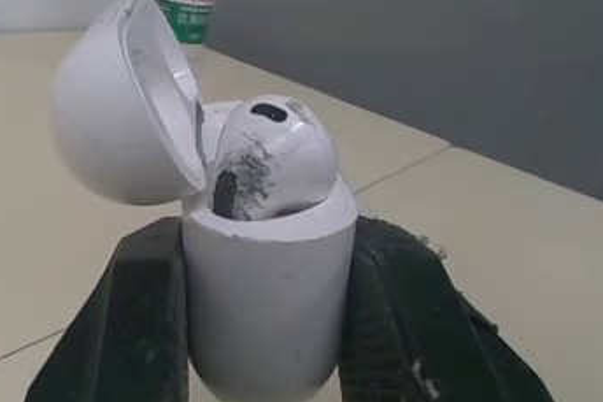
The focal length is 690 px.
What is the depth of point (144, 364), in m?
0.064
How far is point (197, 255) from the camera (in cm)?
7.8
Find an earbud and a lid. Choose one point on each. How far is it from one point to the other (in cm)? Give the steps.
Earbud: at (274, 171), depth ≈ 7.6 cm
Lid: at (125, 114), depth ≈ 7.2 cm
Gap in the image plane ≈ 1.7 cm
Depth gap = 7.6 - 7.2 = 0.4 cm
Distance = √(gap in the image plane² + depth gap²) = √(1.7² + 0.4²) = 1.7 cm
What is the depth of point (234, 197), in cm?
7.7
